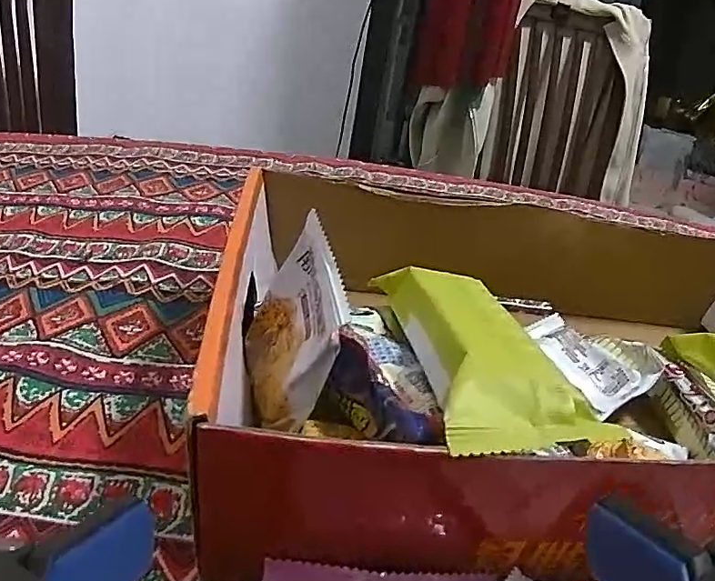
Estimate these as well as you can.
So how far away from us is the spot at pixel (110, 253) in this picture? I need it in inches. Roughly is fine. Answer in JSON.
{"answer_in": 16}
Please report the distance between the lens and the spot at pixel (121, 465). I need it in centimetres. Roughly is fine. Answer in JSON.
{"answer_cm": 25}
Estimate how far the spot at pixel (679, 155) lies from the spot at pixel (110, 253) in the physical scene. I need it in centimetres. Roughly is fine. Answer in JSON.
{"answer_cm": 377}
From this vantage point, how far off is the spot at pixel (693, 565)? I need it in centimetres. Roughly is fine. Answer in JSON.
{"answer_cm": 9}
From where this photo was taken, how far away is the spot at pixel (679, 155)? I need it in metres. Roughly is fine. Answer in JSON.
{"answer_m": 3.53}
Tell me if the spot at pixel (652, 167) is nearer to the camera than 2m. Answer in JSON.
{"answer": false}
